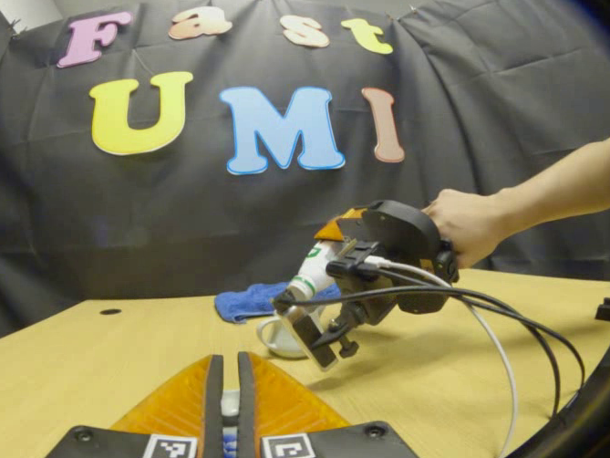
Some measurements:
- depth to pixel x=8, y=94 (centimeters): 49.3
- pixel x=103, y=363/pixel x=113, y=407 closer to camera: pixel x=113, y=407
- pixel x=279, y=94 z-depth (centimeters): 84.8
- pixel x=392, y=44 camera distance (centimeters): 104.4
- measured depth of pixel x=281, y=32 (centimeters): 88.0
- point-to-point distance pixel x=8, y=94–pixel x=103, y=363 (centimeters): 103.6
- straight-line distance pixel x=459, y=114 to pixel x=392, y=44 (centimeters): 45.6
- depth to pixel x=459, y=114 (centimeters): 103.1
